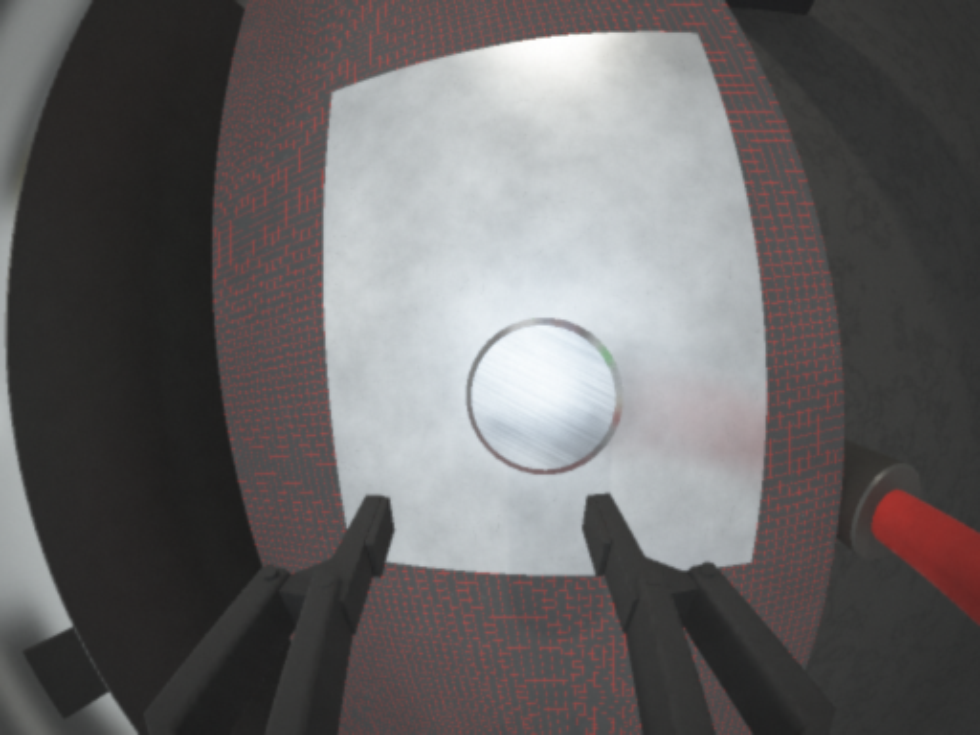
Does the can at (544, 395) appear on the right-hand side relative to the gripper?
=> yes
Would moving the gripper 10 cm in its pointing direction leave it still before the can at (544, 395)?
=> no
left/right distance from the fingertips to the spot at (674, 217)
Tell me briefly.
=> The side-to-side move that centers the gripper on the spot at (674, 217) is 137 mm right.
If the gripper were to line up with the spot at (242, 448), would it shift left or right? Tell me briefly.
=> For alignment with the spot at (242, 448), the direction of travel is left.
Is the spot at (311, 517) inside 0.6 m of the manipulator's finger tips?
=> yes
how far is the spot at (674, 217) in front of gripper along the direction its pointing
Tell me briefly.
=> To be level with the spot at (674, 217), the gripper must still advance 181 mm.
